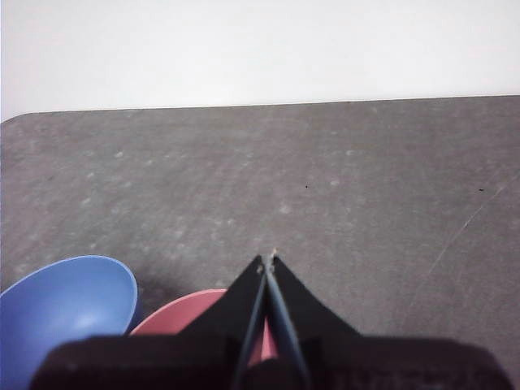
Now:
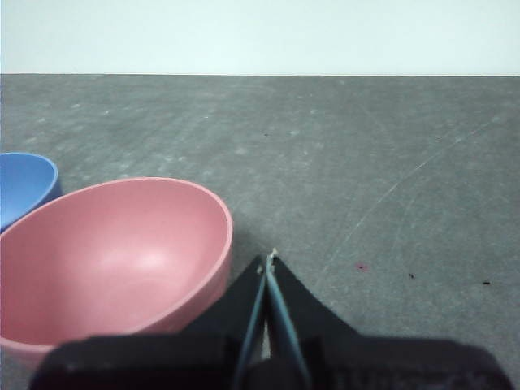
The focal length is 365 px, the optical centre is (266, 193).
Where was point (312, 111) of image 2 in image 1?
[348, 152]
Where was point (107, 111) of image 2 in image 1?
[150, 161]
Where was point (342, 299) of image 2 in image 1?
out of view
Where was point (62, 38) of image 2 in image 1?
[95, 78]
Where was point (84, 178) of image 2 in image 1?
[144, 249]
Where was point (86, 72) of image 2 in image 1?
[120, 108]
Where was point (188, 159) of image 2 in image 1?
[237, 222]
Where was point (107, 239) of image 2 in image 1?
hidden
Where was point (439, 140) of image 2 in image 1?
[481, 190]
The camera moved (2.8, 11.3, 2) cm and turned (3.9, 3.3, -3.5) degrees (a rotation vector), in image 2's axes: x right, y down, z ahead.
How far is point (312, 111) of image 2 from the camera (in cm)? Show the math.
Same point in image 1: (348, 152)
Lens distortion: small
With the camera's turn undone = (348, 152) rotated by (-3.9, -3.3, 3.5) degrees = (327, 182)
Disparity in y = 182 - 111 = 71 px
Pixels from centre = 182 - 193 = -11 px
Depth = (focal length * move down - pixels from centre * move ahead) / disparity = (365 * 11.3 - (-11) * 2) / 71 = (4124.5 - (-22)) / 71 = 4146.5 / 71 = 58.4 cm
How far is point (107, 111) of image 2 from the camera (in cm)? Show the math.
Same point in image 1: (150, 161)
Lens distortion: small
With the camera's turn undone = (150, 161) rotated by (-3.9, -3.3, 3.5) degrees = (128, 178)
Disparity in y = 178 - 111 = 67 px
Pixels from centre = 178 - 193 = -15 px
Depth = (focal length * move down - pixels from centre * move ahead) / disparity = (365 * 11.3 - (-15) * 2) / 67 = (4124.5 - (-30)) / 67 = 4154.5 / 67 = 62.0 cm
